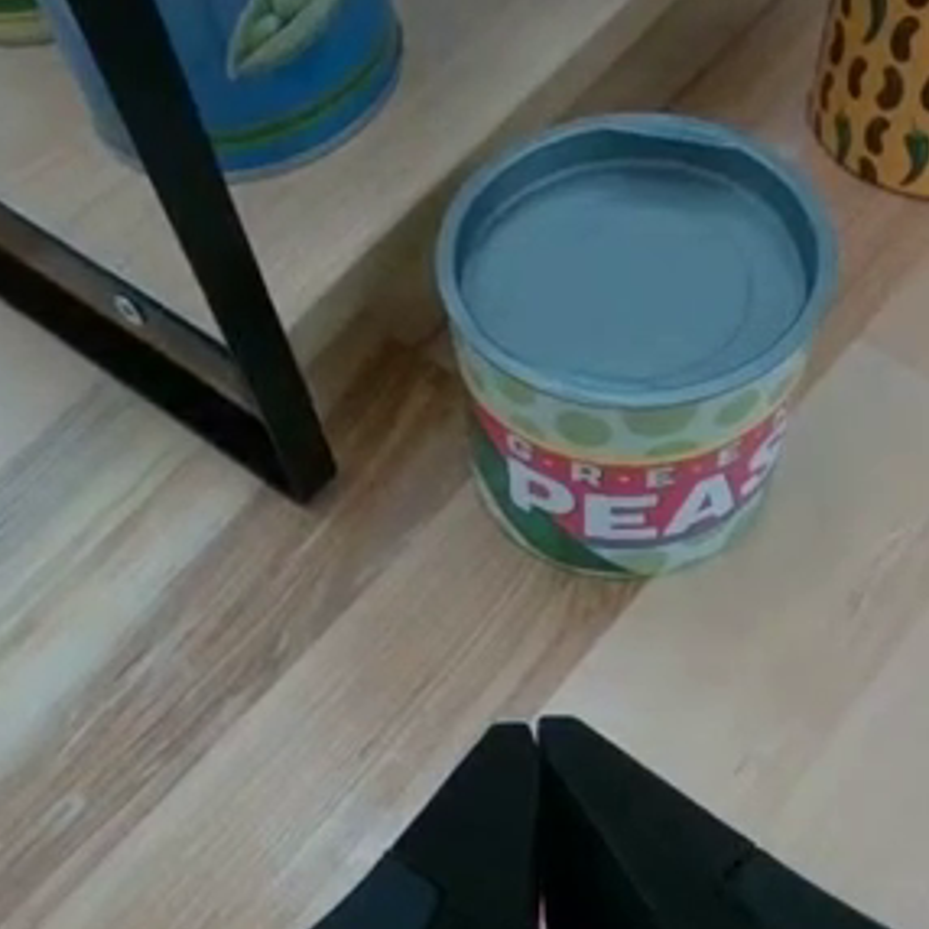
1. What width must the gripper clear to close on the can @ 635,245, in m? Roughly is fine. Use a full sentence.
The span of the can @ 635,245 from edge to edge is 0.06 m.
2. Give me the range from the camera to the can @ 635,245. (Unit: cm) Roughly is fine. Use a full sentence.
From the lens, the can @ 635,245 is about 18 cm away.
